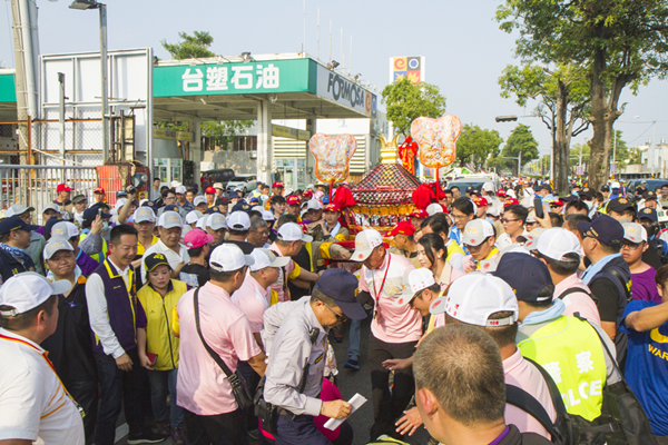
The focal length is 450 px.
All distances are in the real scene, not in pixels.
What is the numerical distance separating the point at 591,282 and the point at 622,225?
92 centimetres

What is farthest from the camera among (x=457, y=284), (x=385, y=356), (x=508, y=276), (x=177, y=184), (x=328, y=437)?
(x=177, y=184)

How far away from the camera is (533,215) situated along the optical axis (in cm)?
619

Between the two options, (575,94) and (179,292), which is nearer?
(179,292)

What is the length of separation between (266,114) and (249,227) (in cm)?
1348

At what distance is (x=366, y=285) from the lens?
151 inches

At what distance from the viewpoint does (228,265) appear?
2924 millimetres

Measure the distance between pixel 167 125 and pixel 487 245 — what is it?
3035 cm

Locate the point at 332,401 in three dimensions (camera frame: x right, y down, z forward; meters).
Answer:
(-0.01, 1.04, 2.59)

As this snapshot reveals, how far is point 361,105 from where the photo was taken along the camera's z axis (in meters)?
21.7

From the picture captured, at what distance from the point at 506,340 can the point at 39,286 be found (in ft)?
7.14

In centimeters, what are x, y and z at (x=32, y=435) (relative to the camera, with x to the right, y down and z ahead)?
(-124, 88, 184)

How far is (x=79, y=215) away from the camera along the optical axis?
7898 millimetres

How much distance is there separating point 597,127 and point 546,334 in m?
15.4

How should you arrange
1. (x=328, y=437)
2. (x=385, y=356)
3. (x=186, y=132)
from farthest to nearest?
(x=186, y=132), (x=385, y=356), (x=328, y=437)

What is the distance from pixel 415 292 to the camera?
3.28 meters

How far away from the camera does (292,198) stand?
26.2 feet

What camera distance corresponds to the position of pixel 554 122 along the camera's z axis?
26312 millimetres

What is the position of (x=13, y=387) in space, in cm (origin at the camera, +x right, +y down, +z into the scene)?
(-133, 69, 185)

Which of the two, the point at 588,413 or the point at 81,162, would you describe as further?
the point at 81,162

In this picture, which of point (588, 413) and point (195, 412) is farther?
point (195, 412)

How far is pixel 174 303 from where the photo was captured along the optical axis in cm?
381

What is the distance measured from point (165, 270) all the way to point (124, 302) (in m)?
0.39
